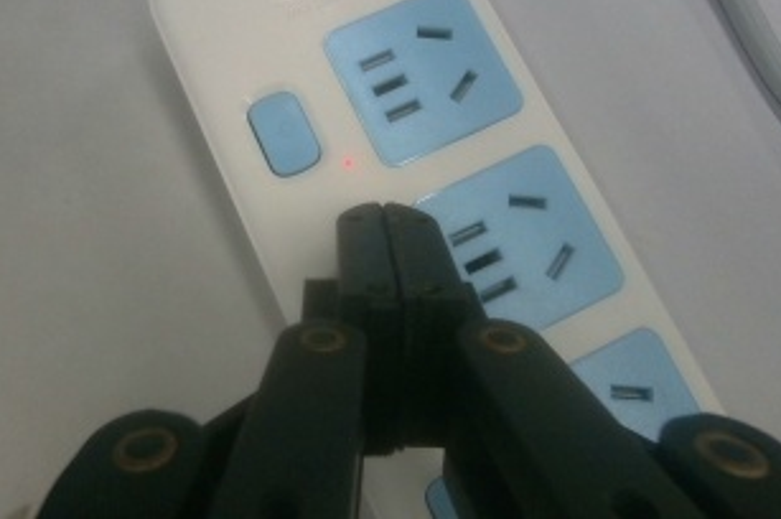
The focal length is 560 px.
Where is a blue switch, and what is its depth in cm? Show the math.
Position in the image: (278, 120)
Edges: (268, 98), (301, 172)
Span in pixels = √((301 − 268)² + (172 − 98)²) = 81 px
Actual span ≈ 1.8 cm
Distance from the camera = focal length × actual span ÷ span in pixels = 560 × 1.8 ÷ 81 = 12.4 cm
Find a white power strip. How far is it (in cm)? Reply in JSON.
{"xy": [365, 95], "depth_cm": 11.9}
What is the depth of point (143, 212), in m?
0.14
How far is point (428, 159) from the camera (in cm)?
11.6
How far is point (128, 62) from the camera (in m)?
0.15
